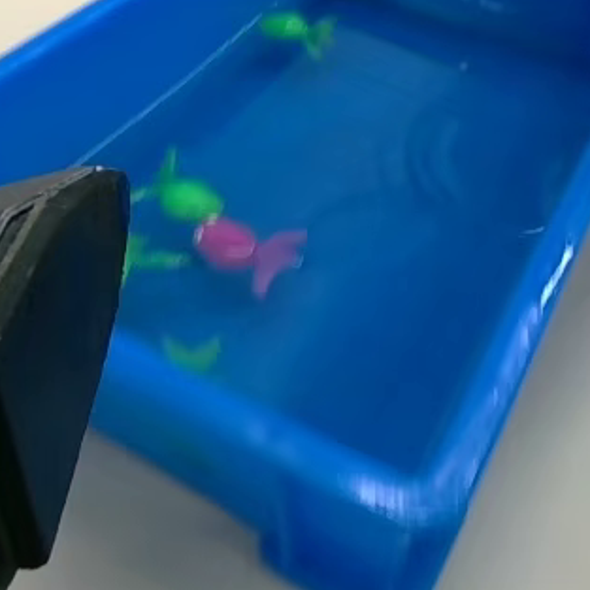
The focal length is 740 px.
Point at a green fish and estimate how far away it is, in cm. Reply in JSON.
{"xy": [183, 198], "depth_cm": 27.5}
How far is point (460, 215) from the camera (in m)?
0.287
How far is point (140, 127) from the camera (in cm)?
31.5
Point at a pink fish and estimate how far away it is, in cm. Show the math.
Position in the image: (227, 242)
Edges: (196, 249), (296, 266)
Size in the image = sqrt((296 - 196)^2 + (266 - 249)^2) = 101 px
Physical size: about 3.5 cm
Distance = focal length * physical size / size in the image = 740 * 3.5 / 101 = 25.6 cm
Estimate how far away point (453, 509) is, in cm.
14.7
